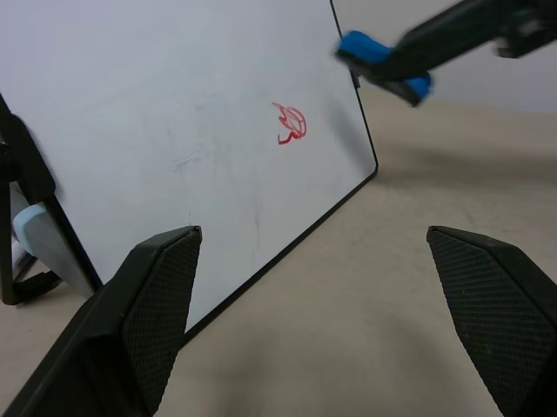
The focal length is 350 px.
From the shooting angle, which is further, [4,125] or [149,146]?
[149,146]

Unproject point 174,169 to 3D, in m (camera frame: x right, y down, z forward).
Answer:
(-0.054, -0.021, 0.178)

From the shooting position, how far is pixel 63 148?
0.14m

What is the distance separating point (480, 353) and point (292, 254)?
0.530ft

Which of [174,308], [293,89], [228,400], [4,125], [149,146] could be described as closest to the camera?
[174,308]

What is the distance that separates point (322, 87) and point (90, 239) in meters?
0.22

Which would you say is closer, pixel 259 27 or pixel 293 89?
pixel 259 27

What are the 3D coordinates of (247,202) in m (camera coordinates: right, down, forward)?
(-0.019, -0.004, 0.214)

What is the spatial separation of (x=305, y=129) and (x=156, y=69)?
124mm

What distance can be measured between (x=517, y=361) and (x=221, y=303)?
15.0 cm

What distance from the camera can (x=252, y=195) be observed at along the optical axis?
0.22 m

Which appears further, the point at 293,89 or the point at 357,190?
the point at 357,190

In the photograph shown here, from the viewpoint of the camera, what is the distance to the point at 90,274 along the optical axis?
0.15 m

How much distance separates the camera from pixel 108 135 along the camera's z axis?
15.5cm

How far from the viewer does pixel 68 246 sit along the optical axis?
143 mm

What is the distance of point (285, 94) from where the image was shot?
0.825 feet

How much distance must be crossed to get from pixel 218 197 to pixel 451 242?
134mm

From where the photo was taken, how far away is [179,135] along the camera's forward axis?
0.18 metres

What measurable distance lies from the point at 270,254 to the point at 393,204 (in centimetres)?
12.9

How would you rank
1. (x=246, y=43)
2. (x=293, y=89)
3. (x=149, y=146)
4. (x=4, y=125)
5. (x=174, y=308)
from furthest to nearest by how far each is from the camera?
(x=293, y=89), (x=246, y=43), (x=149, y=146), (x=4, y=125), (x=174, y=308)

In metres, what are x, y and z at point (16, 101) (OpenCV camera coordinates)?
(-0.101, -0.042, 0.131)

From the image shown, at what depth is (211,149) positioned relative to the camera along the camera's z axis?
0.20 meters

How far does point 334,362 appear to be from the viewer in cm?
16.2
